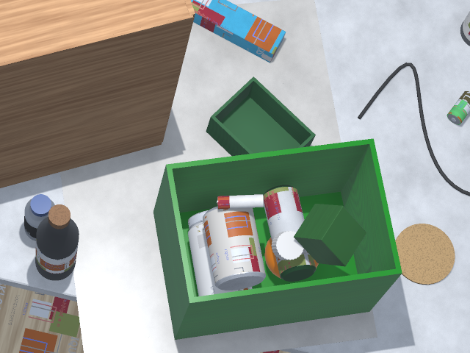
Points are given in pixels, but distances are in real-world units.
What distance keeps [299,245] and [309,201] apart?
0.21m

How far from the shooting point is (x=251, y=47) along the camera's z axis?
2541 mm

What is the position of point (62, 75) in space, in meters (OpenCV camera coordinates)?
(-0.223, -0.130, 2.086)

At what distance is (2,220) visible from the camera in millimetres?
2421

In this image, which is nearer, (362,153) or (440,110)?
(362,153)

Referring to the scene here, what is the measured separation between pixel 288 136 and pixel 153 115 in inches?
10.39

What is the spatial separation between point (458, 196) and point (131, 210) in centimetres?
51.2

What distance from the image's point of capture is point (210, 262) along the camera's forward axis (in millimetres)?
2359

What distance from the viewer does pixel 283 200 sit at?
7.701ft

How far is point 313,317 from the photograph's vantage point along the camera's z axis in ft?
7.92

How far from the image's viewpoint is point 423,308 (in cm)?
246.1

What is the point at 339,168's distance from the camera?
7.825 ft

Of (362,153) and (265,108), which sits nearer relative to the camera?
(362,153)

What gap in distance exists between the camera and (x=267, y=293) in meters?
2.21

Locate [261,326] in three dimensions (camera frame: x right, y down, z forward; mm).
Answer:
(39, 222, 2409)

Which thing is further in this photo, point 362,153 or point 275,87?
point 275,87

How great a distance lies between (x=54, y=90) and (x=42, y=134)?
0.16m
